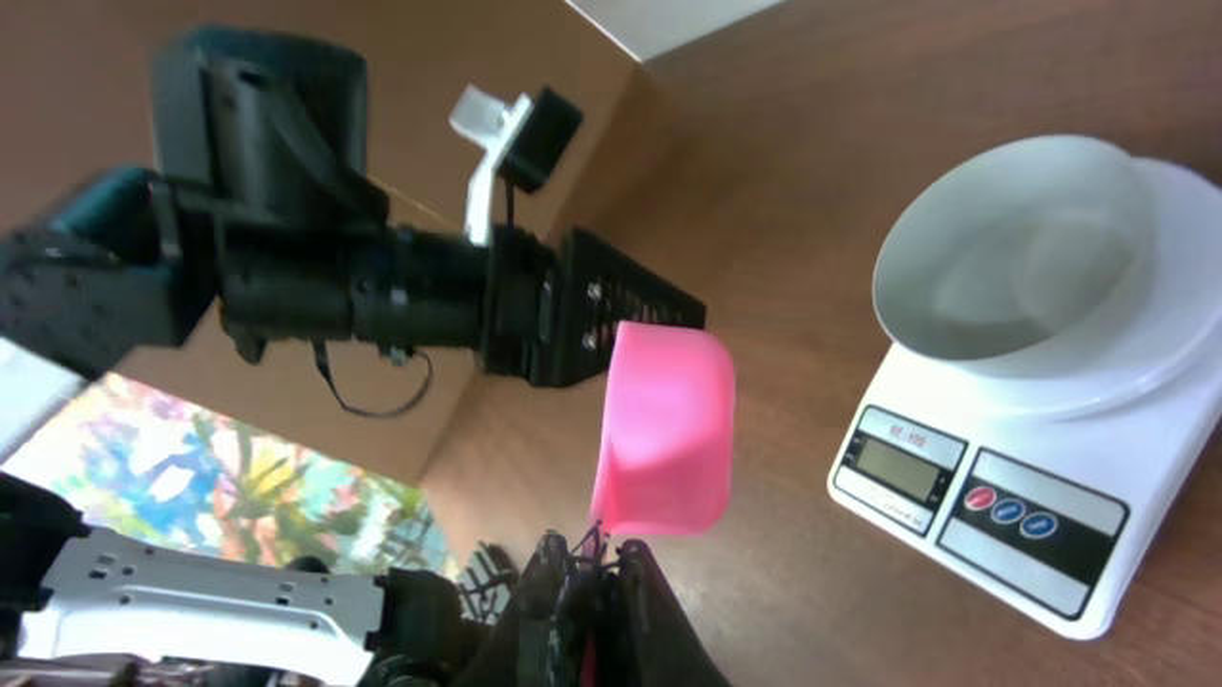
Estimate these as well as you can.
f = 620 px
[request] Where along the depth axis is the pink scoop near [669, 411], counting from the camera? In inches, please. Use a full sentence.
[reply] The pink scoop near [669, 411] lies at roughly 4.2 inches from the camera.
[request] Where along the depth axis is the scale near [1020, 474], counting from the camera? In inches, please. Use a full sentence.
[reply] The scale near [1020, 474] lies at roughly 11.6 inches from the camera.
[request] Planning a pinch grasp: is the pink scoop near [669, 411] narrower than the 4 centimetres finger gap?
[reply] Yes
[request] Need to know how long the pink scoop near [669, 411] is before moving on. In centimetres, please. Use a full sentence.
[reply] Judging from the image, the pink scoop near [669, 411] is about 3.7 centimetres long.
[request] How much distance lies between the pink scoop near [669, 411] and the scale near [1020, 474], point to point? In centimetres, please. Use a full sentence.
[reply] The segment joining the pink scoop near [669, 411] and the scale near [1020, 474] has a length of 27.2 centimetres.
